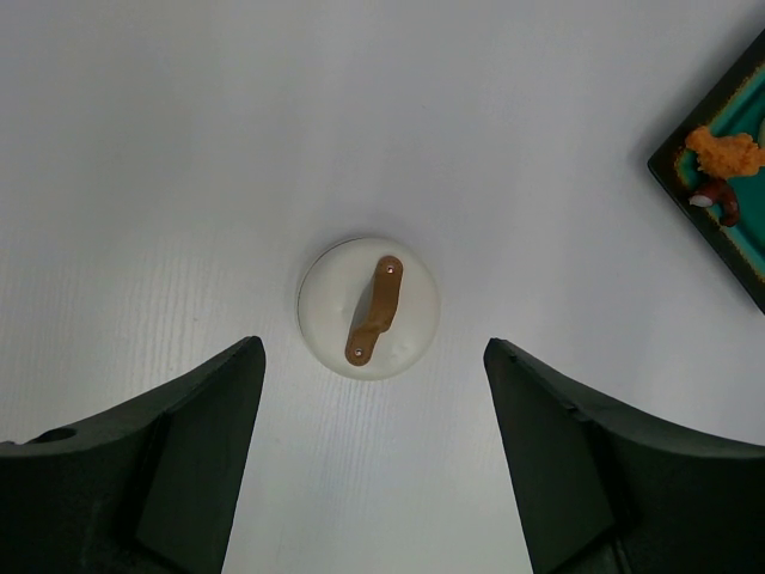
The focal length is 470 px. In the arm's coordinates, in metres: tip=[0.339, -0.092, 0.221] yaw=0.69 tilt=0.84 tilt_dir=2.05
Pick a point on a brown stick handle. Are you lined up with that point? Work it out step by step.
Brown stick handle: at (389, 272)
Going straight down, the gripper lands at: (321, 304)
Offset right in the image ~ 0.047 m
Offset up in the image ~ 0.024 m
Image right, in the arm's axes = (cos(yaw), sin(yaw)) = (cos(0.69), sin(0.69)) = (0.771, 0.637)
Image up, in the arm's axes = (-sin(yaw), cos(yaw)) = (-0.637, 0.771)
Move = offset right * image right + offset up * image up = 0.047 * (0.771, 0.637) + 0.024 * (-0.637, 0.771) = (0.021, 0.048) m
Target = tip + move = (0.339, -0.092) + (0.021, 0.048) = (0.360, -0.044) m
Distance to move = sqrt(0.021**2 + 0.048**2) = 0.052 m
Lined up (within 0.02 m)? 0.052 >= 0.02, so no
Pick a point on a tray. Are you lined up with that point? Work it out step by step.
Tray: at (732, 108)
Going straight down, the gripper lands at: (321, 304)
Offset right in the image ~ 0.357 m
Offset up in the image ~ 0.172 m
Image right, in the arm's axes = (cos(yaw), sin(yaw)) = (cos(0.69), sin(0.69)) = (0.771, 0.637)
Image up, in the arm's axes = (-sin(yaw), cos(yaw)) = (-0.637, 0.771)
Move = offset right * image right + offset up * image up = 0.357 * (0.771, 0.637) + 0.172 * (-0.637, 0.771) = (0.166, 0.360) m
Target = tip + move = (0.339, -0.092) + (0.166, 0.360) = (0.505, 0.268) m
Distance to move = sqrt(0.166**2 + 0.360**2) = 0.396 m
Lined up (within 0.02 m)? 0.396 >= 0.02, so no
